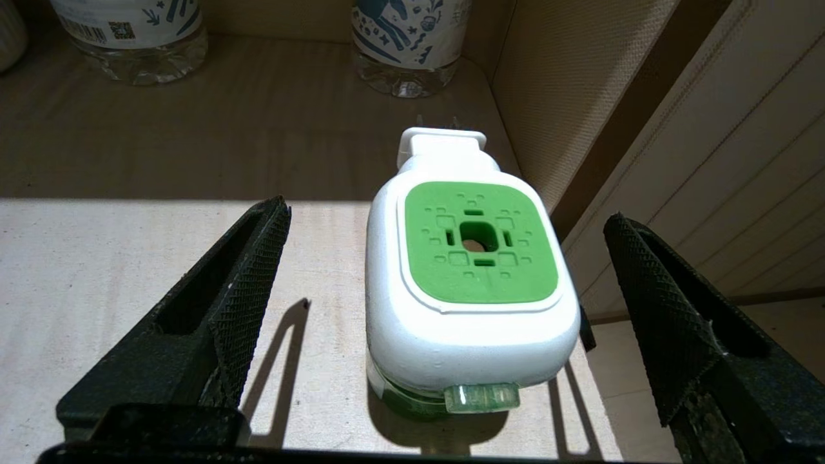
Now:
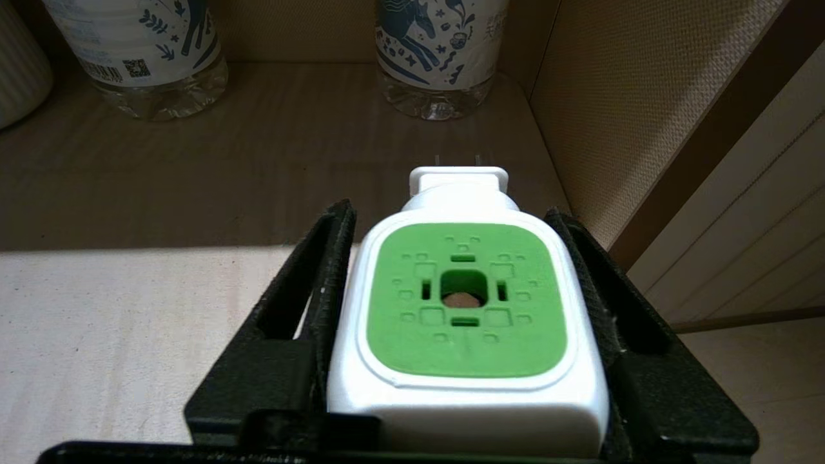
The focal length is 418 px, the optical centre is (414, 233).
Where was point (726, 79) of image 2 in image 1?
[641, 59]
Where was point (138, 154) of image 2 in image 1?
[120, 115]
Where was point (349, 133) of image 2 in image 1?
[324, 105]
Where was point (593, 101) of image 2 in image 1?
[543, 82]
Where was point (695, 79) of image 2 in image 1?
[620, 59]
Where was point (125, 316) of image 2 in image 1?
[115, 258]
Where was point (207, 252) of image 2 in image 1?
[192, 205]
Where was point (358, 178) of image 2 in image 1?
[334, 145]
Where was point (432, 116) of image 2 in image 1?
[402, 93]
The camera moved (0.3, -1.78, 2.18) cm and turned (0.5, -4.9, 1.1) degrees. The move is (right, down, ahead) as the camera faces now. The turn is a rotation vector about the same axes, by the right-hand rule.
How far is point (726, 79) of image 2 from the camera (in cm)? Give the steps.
In image 1: (641, 59)
Lens distortion: small
Without the rotation = (641, 59) rotated by (-0.5, 4.9, -1.1) degrees = (685, 49)
Disparity in x = 685 - 726 = -41 px
Pixels from centre = 685 - 414 = 271 px
Depth = (focal length * move right - pixels from centre * move ahead) / disparity = (418 * 0.3 - 271 * 2.18) / (-41) = (125.4 - 590.78) / (-41) = -465.38 / (-41) = 11.4 cm
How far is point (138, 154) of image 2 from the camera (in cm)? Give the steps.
In image 1: (120, 115)
Lens distortion: small
Without the rotation = (120, 115) rotated by (-0.5, 4.9, -1.1) degrees = (169, 130)
Disparity in x = 169 - 138 = 31 px
Pixels from centre = 169 - 414 = -245 px
Depth = (focal length * move right - pixels from centre * move ahead) / disparity = (418 * 0.3 - (-245) * 2.18) / 31 = (125.4 - (-534.1)) / 31 = 659.5 / 31 = 21.3 cm
